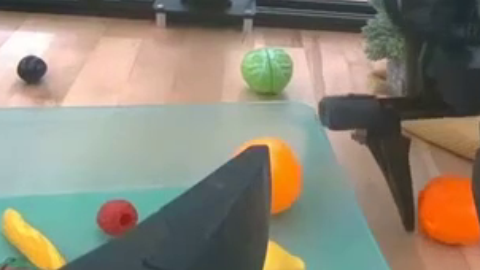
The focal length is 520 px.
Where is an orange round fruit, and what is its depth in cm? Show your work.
Position in the image: (449, 216)
Edges: (450, 177), (450, 243)
Size in the image = 243 - 177 = 66 px
Actual size ≈ 4.7 cm
Depth = focal length · actual size / size in the image = 520 · 4.7 / 66 = 37.0 cm
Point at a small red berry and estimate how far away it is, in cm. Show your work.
Position in the image: (116, 215)
Edges: (99, 226), (134, 208)
Size in the image = √((134 - 99)² + (226 - 208)²) = 39 px
Actual size ≈ 2.4 cm
Depth = focal length · actual size / size in the image = 520 · 2.4 / 39 = 32.0 cm
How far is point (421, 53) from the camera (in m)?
0.348
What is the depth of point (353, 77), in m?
0.577
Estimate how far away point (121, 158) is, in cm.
36.6
